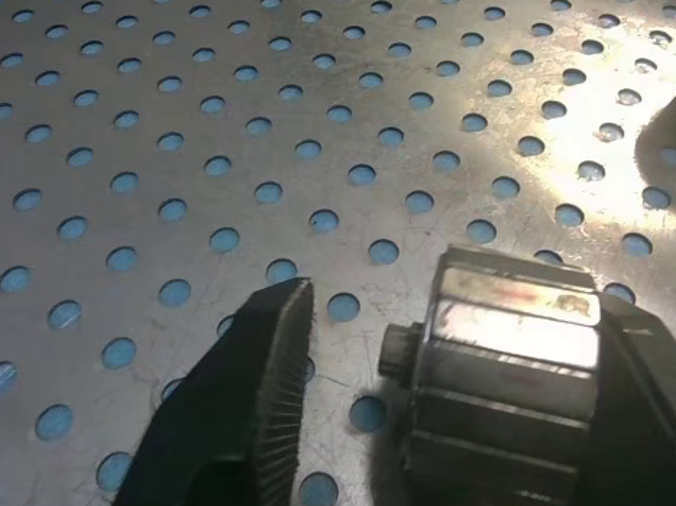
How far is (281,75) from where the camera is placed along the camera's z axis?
0.16m

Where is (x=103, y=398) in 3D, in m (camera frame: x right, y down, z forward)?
(-0.043, 0.027, 0.109)

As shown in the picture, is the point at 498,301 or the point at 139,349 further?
the point at 139,349

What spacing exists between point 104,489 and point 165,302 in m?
0.04

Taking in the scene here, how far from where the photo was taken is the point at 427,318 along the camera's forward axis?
0.284 ft

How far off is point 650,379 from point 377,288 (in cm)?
5.7

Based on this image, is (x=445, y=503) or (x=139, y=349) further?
(x=139, y=349)

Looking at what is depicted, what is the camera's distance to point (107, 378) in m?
0.11

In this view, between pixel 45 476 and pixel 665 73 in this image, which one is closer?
pixel 45 476

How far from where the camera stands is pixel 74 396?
0.11m

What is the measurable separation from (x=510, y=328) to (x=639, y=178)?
75mm

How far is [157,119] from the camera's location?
0.495ft

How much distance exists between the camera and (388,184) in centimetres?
13.5

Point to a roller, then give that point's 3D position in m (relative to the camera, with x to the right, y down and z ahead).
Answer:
(504, 370), at (0.024, 0.017, 0.080)

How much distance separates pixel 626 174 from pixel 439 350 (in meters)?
0.08

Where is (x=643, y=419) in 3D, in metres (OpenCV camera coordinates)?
(0.040, 0.022, 0.073)

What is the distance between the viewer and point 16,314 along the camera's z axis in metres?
0.12

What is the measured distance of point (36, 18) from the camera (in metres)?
0.18
